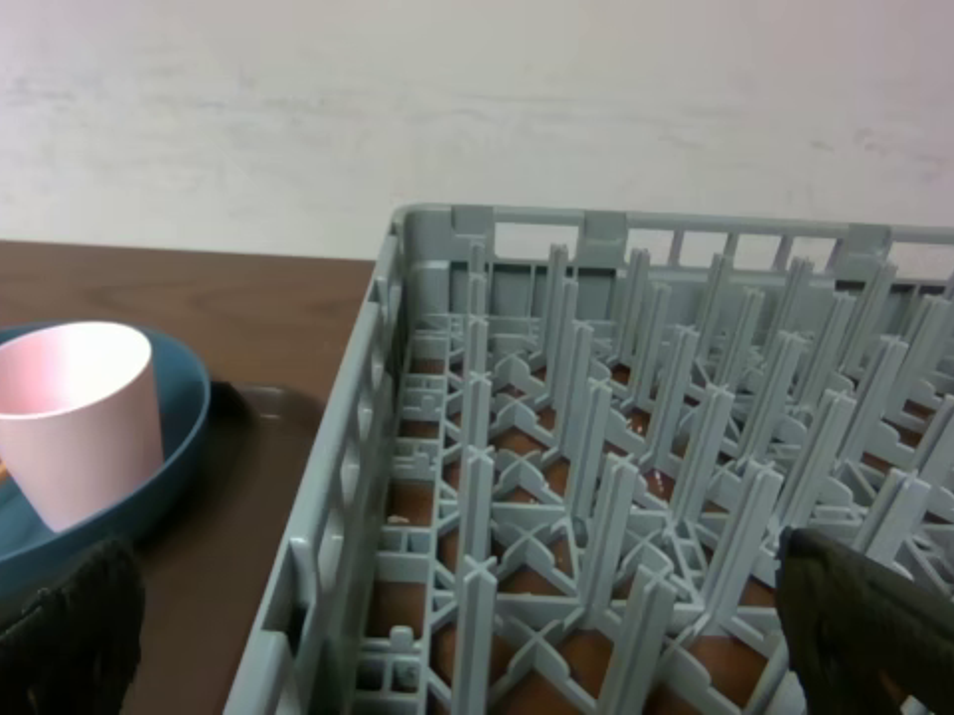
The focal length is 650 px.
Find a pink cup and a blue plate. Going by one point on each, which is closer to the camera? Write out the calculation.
Pink cup: pixel (82, 447), depth ~ 26.7 cm
Blue plate: pixel (2, 535), depth ~ 30.7 cm
Depths: 26.7 < 30.7
Answer: pink cup
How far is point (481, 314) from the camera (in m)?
0.443
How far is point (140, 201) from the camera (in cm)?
60.1
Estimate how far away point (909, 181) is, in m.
0.535
